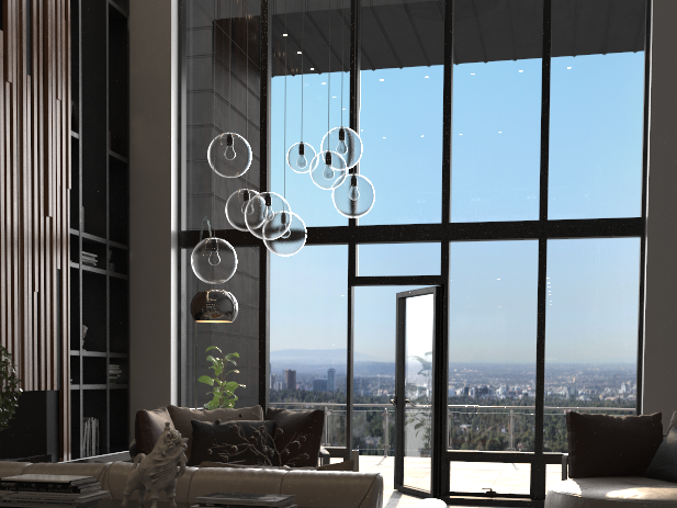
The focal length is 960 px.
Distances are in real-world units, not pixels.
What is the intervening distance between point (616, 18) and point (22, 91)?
5.02 meters

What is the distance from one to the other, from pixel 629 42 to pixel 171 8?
164 inches

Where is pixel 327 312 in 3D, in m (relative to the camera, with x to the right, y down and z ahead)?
(-0.10, 0.55, 9.07)

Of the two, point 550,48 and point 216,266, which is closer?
point 216,266

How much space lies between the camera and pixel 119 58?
31.2 feet

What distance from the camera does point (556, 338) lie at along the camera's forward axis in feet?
28.1

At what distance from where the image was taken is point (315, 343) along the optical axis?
9.05 meters

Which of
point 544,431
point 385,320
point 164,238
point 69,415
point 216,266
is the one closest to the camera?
point 216,266

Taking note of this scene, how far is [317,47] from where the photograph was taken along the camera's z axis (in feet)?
30.9

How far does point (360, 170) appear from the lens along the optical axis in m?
9.16

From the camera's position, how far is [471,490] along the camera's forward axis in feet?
28.0

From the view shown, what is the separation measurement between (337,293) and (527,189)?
1945 millimetres

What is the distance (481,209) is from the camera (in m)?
8.87

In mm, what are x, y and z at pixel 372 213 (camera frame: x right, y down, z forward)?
(313, -360, 9089)

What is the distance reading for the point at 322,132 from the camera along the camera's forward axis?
9292mm

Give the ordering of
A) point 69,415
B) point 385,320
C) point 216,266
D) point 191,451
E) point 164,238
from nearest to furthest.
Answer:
point 216,266, point 191,451, point 69,415, point 164,238, point 385,320

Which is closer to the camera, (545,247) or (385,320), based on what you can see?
(545,247)

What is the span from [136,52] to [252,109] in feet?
3.99

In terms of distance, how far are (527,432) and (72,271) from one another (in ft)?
13.9

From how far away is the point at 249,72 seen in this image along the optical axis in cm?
953

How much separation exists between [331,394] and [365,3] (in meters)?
3.60

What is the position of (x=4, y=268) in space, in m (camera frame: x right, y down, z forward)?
(-2.38, 0.10, 6.90)

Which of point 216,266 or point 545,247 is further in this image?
point 545,247
